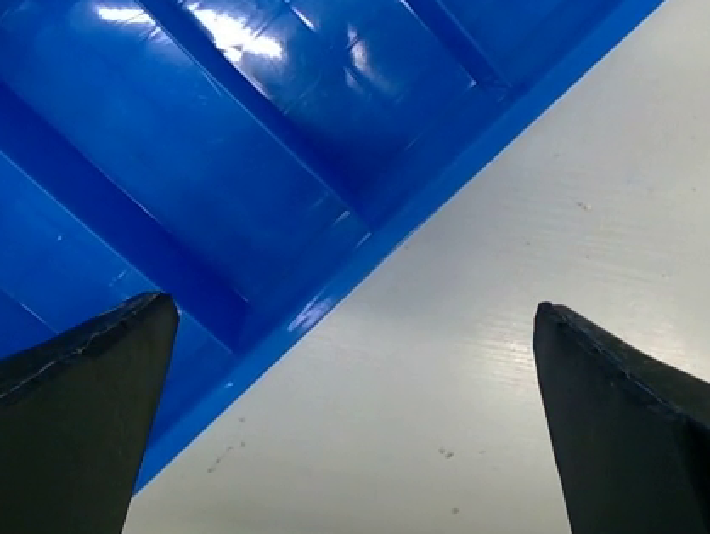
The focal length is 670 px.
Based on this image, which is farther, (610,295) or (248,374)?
(610,295)

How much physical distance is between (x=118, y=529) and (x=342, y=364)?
0.803 feet

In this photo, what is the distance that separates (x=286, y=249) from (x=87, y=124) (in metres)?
0.11

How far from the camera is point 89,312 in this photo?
345mm

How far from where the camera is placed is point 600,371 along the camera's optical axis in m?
0.10

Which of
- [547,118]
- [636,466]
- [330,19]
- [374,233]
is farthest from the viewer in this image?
[547,118]

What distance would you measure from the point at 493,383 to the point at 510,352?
20mm

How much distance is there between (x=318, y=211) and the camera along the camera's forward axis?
0.33m

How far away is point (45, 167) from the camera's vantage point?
0.28 metres

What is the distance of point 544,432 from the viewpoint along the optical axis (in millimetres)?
387

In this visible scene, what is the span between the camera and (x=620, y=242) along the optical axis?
352mm

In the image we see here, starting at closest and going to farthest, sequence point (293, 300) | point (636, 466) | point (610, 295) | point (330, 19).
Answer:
point (636, 466) → point (293, 300) → point (330, 19) → point (610, 295)

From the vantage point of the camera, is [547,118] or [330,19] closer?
[330,19]

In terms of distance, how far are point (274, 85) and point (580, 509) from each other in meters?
0.25

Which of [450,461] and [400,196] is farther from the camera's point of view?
[450,461]

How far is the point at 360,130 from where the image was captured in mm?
322

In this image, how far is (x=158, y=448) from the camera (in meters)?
0.29

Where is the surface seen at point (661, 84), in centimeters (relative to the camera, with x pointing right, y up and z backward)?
(15.5, 9.2, -32.7)

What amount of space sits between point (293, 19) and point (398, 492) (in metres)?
0.27

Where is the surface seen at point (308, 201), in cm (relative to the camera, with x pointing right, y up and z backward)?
(-2.3, 3.3, -33.2)

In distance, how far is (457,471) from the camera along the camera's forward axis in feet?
1.29

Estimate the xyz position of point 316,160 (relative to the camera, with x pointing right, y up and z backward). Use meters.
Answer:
(-0.018, 0.051, -0.321)

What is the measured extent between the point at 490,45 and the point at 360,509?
26.8cm
